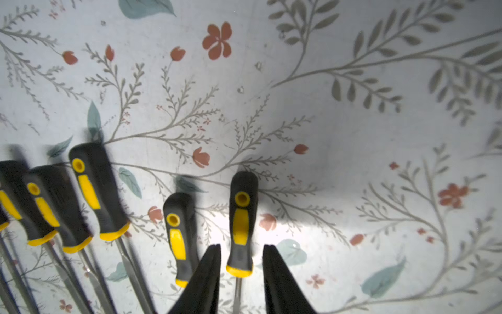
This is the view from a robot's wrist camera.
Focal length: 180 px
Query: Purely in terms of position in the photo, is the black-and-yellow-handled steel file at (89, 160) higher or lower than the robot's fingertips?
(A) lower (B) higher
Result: (B)
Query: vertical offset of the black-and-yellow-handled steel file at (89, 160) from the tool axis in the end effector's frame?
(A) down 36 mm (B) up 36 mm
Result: (B)
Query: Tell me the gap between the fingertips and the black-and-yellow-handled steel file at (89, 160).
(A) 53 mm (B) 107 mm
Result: (B)
